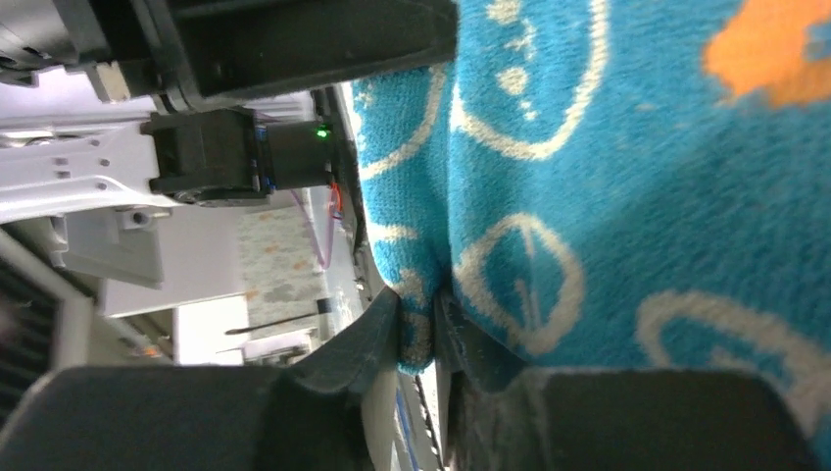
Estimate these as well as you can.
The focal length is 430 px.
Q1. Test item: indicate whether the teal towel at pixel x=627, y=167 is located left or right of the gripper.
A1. right

